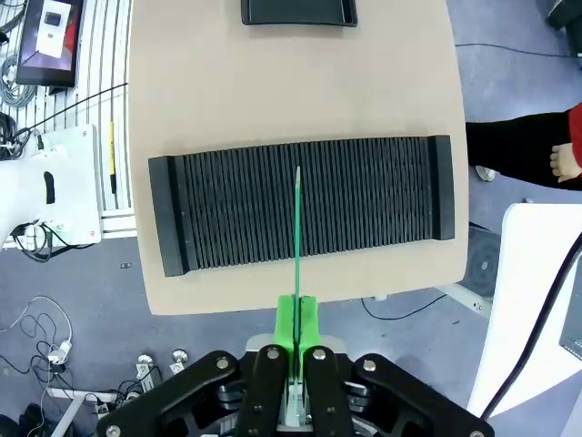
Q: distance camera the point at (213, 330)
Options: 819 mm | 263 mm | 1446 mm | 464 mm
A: 1446 mm
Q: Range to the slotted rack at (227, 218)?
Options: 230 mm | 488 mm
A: 488 mm
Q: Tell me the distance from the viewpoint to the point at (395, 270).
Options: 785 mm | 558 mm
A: 558 mm
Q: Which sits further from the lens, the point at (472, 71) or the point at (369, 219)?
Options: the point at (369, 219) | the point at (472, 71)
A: the point at (472, 71)
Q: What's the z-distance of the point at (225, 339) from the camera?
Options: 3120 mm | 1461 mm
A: 1461 mm
